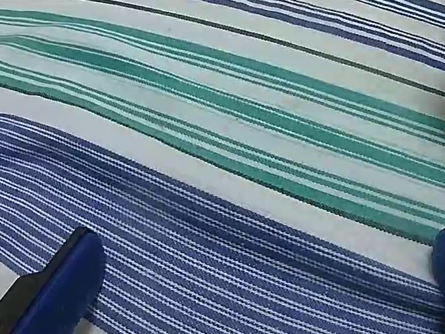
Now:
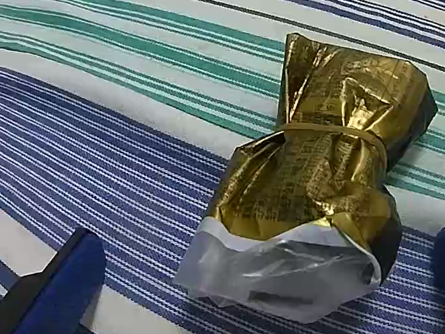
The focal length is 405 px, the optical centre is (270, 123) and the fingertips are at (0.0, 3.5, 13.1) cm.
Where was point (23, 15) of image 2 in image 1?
[54, 50]
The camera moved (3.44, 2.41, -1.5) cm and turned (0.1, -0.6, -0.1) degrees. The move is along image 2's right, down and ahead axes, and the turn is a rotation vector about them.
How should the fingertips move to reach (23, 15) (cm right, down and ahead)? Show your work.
Same point in image 1: (54, 50)
Lens distortion: too large to triangulate
Estimated depth ≈ 18.1 cm
Right of the camera ≈ -13.2 cm
Down from the camera ≈ -5.8 cm
Offset = (right, down, depth) − fingertips = (-13.2, -5.8, 18.1) − (0.0, 3.5, 13.1) = (-13.2, -9.3, 5.0) cm
Is that point where the fingertips would close? no
